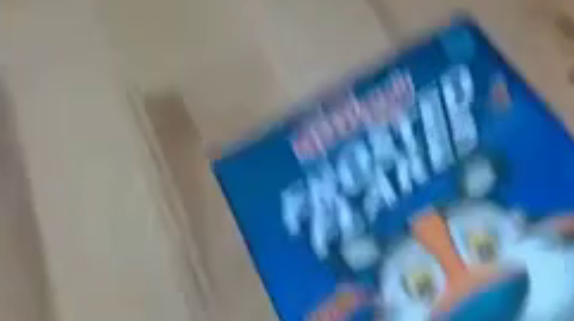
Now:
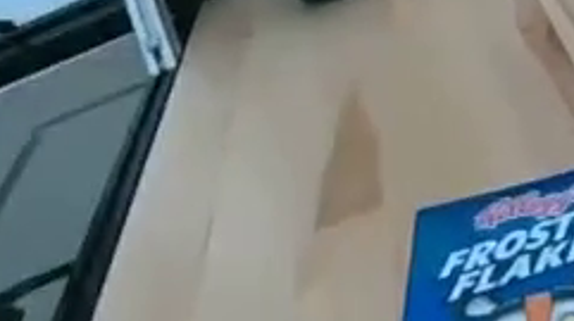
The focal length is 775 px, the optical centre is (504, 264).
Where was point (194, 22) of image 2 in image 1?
out of view
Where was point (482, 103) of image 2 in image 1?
out of view
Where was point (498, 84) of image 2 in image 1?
out of view
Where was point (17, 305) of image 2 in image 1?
out of view
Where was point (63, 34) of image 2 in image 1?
out of view
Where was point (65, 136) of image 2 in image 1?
out of view
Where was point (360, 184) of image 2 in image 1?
out of view
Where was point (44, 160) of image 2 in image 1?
out of view
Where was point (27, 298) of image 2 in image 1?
out of view
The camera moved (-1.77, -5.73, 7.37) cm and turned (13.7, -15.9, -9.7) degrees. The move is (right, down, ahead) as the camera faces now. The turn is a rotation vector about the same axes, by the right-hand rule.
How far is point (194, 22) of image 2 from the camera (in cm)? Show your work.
In image 1: out of view, so can't triangulate
Depth: about 56.7 cm
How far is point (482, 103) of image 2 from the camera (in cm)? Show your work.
In image 1: out of view, so can't triangulate
Depth: about 34.6 cm
